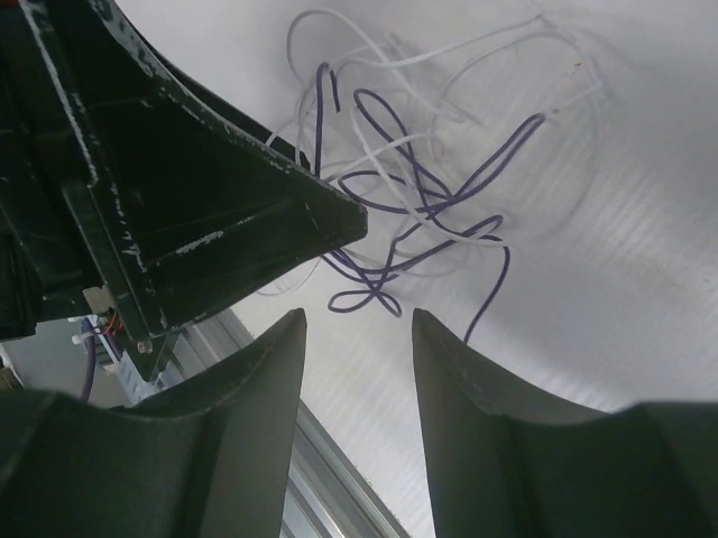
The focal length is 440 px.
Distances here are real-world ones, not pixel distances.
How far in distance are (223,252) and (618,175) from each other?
0.135 meters

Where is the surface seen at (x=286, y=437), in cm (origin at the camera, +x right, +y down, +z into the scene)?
(-1.9, 4.2, 11.4)

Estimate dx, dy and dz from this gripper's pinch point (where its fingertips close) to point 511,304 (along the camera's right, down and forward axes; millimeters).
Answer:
(63, -5, 29)

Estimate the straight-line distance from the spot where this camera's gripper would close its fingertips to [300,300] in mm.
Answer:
108

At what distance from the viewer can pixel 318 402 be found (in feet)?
0.825

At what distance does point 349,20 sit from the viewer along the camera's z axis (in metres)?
0.213

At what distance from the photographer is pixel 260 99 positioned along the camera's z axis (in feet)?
0.842

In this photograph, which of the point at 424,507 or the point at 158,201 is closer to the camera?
the point at 158,201

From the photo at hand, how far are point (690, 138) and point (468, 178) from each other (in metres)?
0.075

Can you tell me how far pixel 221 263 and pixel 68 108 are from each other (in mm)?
54

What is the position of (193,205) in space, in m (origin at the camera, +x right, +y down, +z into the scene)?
(-0.046, -0.019, 0.119)

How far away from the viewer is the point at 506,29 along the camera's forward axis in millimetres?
169

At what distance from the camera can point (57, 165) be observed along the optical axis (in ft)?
0.320

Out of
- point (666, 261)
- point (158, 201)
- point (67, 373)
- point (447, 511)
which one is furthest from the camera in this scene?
point (67, 373)

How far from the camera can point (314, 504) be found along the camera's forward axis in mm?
262

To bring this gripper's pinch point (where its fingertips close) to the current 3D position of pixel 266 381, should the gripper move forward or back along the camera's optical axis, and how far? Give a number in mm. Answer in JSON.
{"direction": "back", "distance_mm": 60}

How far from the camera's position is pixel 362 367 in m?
0.229

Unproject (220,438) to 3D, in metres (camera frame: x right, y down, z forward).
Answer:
(-0.020, 0.023, 0.062)

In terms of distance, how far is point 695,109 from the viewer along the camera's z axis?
13.7 cm

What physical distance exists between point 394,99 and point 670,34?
0.105m

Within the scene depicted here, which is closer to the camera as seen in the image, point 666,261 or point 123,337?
point 666,261

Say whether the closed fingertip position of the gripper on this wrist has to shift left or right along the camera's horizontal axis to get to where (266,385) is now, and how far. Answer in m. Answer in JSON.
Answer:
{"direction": "left", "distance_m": 0.018}

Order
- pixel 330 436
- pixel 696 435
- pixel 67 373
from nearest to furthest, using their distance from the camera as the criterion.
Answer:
pixel 696 435 < pixel 330 436 < pixel 67 373

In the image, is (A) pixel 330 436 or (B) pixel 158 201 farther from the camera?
(A) pixel 330 436

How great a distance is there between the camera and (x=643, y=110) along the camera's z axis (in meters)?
0.145

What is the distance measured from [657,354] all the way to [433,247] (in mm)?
93

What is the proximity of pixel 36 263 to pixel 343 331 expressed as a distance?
0.147 meters
